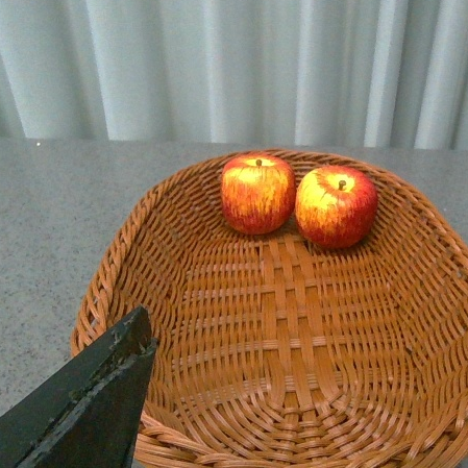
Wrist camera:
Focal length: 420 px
From the wrist camera view, how far is the wicker basket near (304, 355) from the fingertips? I need it in inches. Format: JSON
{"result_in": 7.1}
